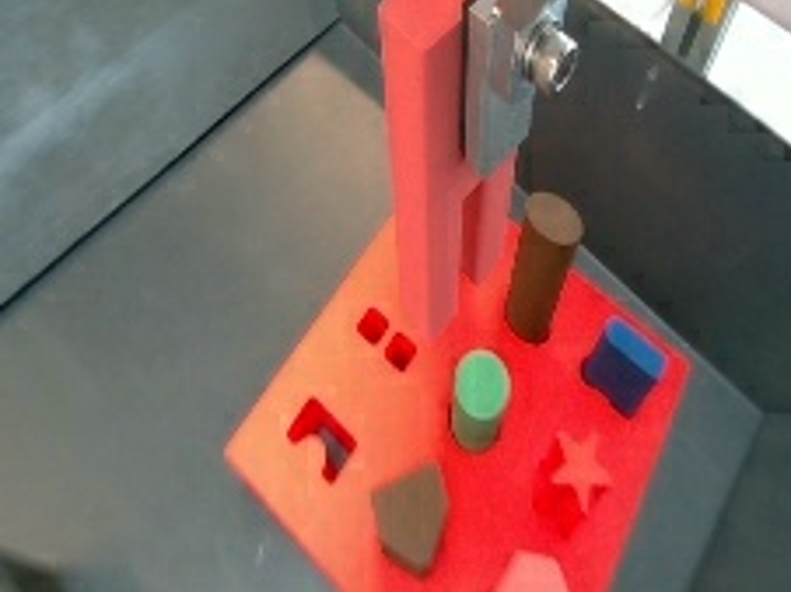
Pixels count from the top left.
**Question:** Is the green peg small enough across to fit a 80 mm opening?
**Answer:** Yes.

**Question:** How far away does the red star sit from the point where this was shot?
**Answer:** 306 mm.

